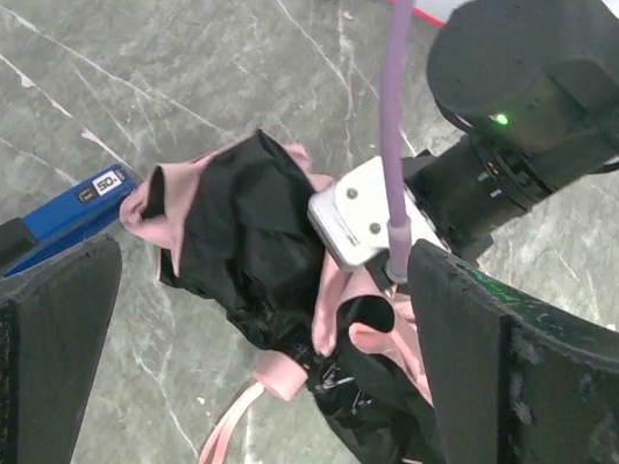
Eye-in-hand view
Operator: Tell me if the fabric at (216, 208) is further right than the fingers.
Robot: No.
Operator: Is the small blue stapler at (35, 236) left or right of the gripper, and by how much? In inches, please. A rough figure will do. Number only. Positive means right.
Robot: -7
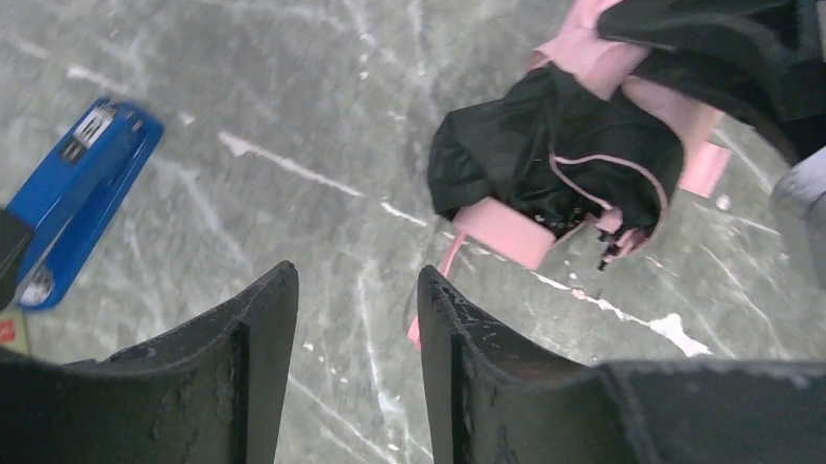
Operator: Tell me if the stapler at (17, 262) is further right than the fingers.
Robot: No.
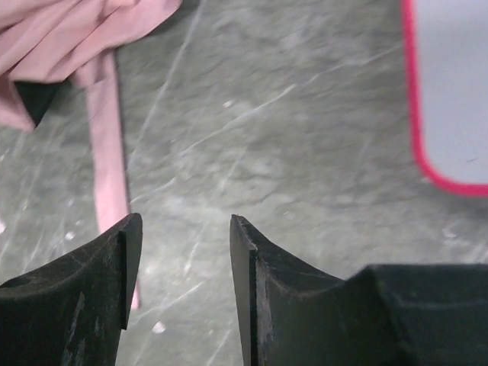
Operator: Tell me if the pink fabric at (43, 41) is further right than the fingers.
Robot: No.
